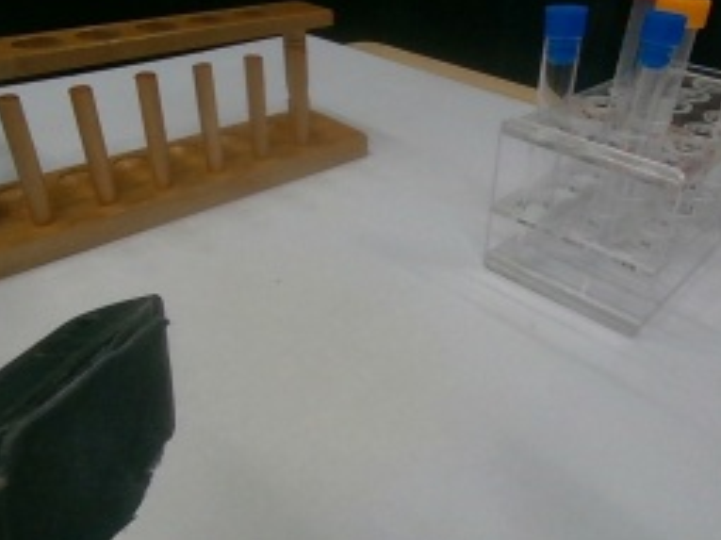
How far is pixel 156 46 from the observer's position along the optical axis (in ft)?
1.055

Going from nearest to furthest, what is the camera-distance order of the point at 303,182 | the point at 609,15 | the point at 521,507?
the point at 521,507
the point at 303,182
the point at 609,15

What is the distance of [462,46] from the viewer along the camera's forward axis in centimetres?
161.7

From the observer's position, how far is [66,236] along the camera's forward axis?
0.979 ft

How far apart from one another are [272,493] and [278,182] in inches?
8.53

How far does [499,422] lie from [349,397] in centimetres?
5.4

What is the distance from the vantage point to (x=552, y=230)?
26.8 centimetres

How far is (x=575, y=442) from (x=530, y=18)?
152.0 cm

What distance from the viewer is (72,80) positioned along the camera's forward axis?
1.747 ft

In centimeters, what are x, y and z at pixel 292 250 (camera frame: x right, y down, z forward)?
(-3.3, -1.0, 30.9)

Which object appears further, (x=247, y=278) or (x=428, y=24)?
(x=428, y=24)

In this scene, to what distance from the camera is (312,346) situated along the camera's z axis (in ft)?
0.812

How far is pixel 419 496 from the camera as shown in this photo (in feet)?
0.612

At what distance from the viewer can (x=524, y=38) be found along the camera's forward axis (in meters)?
1.543

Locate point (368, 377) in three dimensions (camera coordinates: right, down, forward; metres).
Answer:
(0.004, 0.041, 0.231)

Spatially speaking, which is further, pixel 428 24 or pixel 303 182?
pixel 428 24

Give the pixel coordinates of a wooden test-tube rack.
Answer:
(120, 171)

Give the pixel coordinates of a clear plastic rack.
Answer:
(623, 224)

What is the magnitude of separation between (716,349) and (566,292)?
0.213ft
